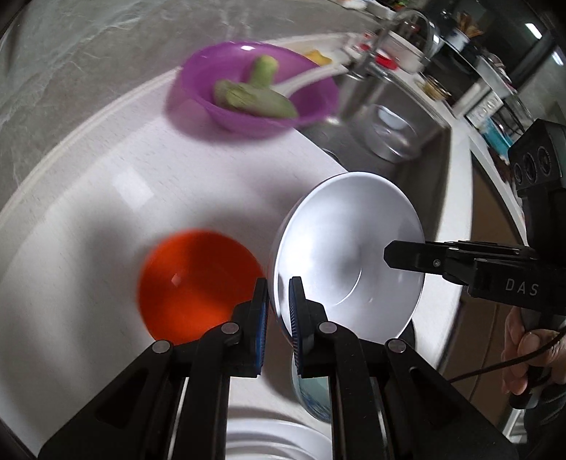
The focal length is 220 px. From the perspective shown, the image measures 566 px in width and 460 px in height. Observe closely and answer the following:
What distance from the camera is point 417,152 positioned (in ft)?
2.330

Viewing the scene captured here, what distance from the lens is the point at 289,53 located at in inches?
11.97

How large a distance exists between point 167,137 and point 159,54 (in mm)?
124

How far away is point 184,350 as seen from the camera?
69 millimetres

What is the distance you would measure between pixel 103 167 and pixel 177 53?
0.599 ft

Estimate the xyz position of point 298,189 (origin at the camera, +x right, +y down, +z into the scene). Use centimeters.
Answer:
(2.2, -5.8, 31.4)

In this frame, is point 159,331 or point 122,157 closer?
point 159,331

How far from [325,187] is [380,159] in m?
0.719

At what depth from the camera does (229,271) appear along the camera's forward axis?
0.233m

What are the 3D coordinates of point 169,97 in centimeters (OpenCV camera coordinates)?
(-16.1, -18.9, 25.0)

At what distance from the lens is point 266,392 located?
20.6cm

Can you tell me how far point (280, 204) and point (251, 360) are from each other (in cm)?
24.1

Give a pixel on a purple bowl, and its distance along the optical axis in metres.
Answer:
[228, 64], 0.275 metres

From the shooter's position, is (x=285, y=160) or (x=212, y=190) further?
(x=285, y=160)

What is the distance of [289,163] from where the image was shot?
1.065 ft

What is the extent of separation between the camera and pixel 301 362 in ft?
0.229

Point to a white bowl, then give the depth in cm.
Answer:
(351, 263), 18.0 cm

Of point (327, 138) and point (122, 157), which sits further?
point (327, 138)

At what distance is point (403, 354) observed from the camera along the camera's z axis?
0.062 metres

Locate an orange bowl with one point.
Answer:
(198,285)
